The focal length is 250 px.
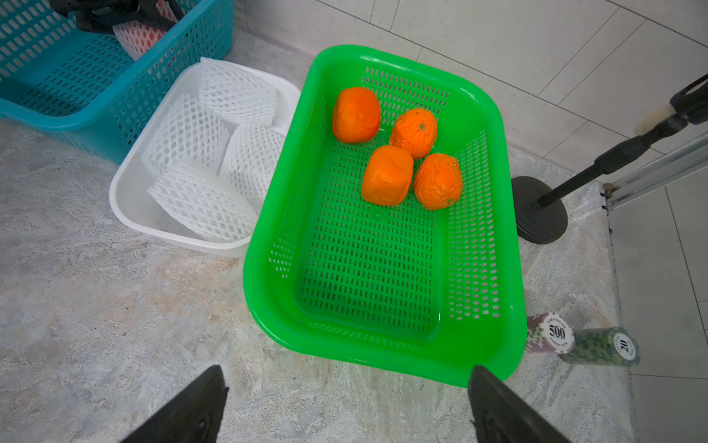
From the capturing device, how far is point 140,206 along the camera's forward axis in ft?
0.890

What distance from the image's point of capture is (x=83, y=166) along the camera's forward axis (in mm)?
322

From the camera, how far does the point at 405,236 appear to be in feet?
1.180

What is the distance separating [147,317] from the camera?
0.273m

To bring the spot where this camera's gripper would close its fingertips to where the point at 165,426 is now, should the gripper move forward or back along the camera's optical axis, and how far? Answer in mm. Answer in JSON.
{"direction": "back", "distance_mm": 29}

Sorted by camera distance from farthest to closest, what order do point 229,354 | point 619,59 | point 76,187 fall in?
1. point 619,59
2. point 76,187
3. point 229,354

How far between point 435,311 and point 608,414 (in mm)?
256

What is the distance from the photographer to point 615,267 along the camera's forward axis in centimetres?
41.7

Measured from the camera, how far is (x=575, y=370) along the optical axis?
335 mm

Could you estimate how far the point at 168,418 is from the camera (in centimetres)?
6.8

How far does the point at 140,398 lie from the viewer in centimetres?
24.6

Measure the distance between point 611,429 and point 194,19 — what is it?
71.5cm

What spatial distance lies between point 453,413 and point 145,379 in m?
0.338

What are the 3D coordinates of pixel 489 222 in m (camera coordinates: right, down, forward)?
(0.175, -0.014, 0.297)

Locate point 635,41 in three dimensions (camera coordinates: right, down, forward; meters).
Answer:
(0.397, -0.245, 0.338)

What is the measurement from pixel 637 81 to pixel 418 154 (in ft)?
1.112

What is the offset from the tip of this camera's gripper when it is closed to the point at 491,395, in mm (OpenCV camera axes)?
(47, -3, -16)

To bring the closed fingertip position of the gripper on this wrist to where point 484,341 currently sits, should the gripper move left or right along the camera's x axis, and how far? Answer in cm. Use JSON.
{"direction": "right", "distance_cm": 14.3}

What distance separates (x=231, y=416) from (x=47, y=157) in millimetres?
381

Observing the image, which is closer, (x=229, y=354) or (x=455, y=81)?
(x=229, y=354)

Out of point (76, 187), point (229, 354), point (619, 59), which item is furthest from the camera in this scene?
point (619, 59)

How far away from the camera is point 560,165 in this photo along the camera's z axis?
0.508 m

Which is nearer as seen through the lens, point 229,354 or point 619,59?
point 229,354

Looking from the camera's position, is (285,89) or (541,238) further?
(541,238)

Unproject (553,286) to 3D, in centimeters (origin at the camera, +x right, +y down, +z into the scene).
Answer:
(32.1, 7.3, 37.8)

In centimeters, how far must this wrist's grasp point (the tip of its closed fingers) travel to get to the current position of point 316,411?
21.7

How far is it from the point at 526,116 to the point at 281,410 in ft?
1.921
